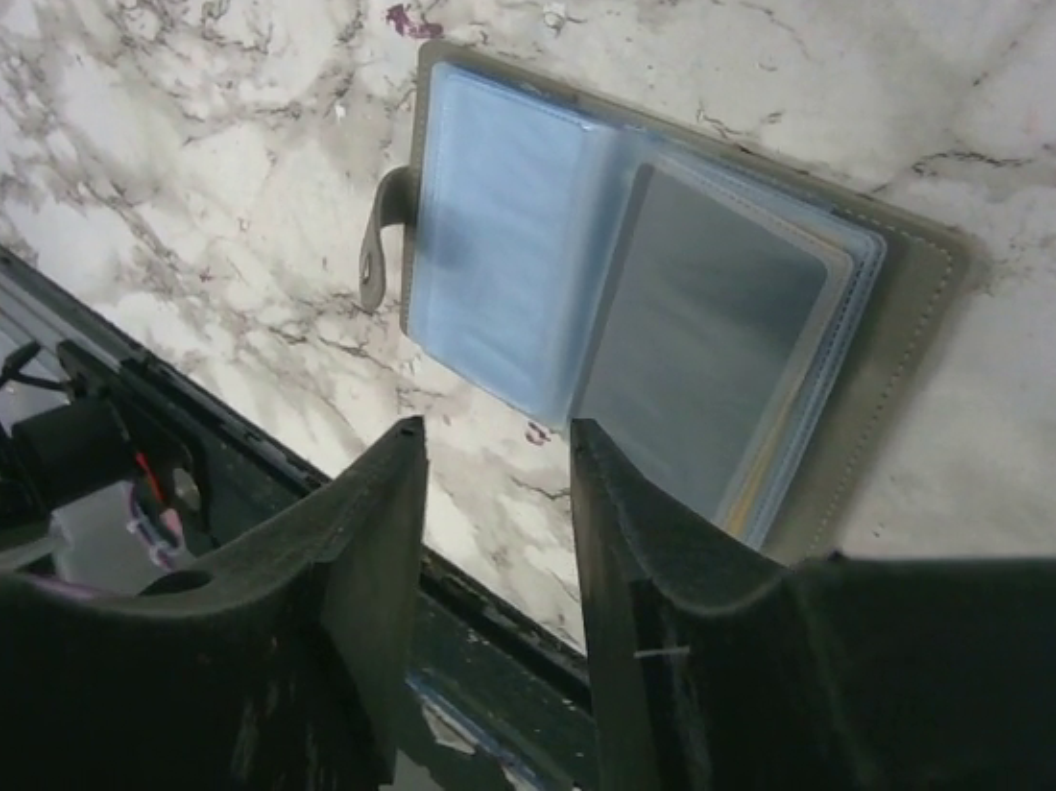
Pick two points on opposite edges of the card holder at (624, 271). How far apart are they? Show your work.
Actual span ≈ 16.2 cm
Edge pixels: (379, 190), (894, 407)
Span in the image = √((894 − 379)² + (407 − 190)²) = 559 px
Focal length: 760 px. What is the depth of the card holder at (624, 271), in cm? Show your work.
Distance = focal length × actual span ÷ span in the image = 760 × 16.2 ÷ 559 = 22.0 cm
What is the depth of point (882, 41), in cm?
14.9
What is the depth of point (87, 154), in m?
0.427
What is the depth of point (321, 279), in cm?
31.0
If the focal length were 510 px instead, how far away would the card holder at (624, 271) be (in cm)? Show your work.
Distance = focal length × actual span ÷ span in the image = 510 × 16.2 ÷ 559 = 14.8 cm
